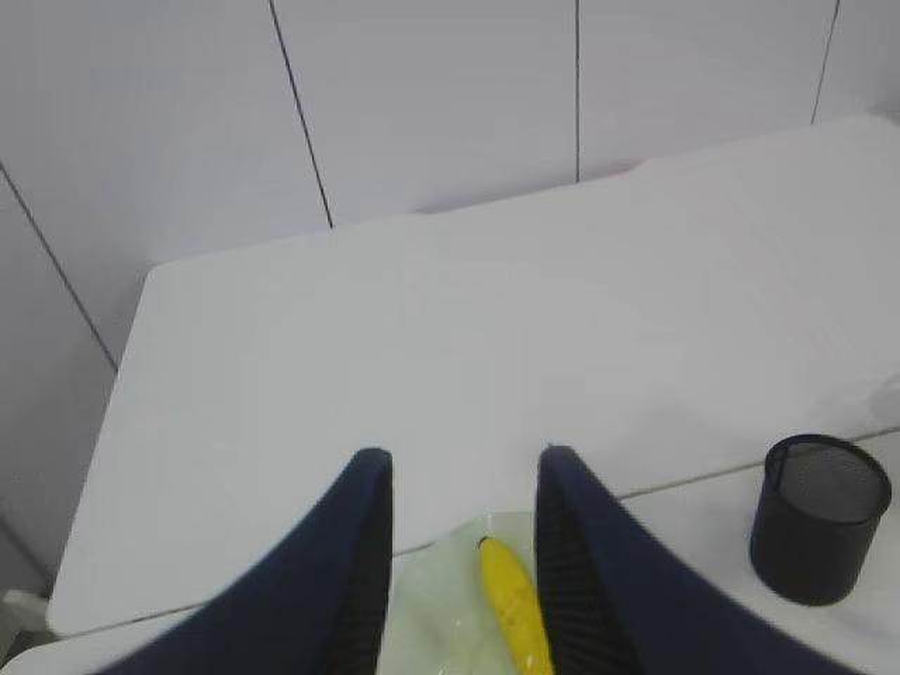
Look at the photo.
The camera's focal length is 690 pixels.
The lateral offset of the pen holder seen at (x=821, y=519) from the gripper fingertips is 10 in right.
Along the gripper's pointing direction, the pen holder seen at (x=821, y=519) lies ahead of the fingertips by 11 in.
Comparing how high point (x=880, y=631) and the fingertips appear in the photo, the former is lower.
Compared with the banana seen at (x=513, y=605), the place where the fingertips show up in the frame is higher.
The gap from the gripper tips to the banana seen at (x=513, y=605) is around 17 in.
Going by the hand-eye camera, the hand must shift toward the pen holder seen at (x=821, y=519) down.
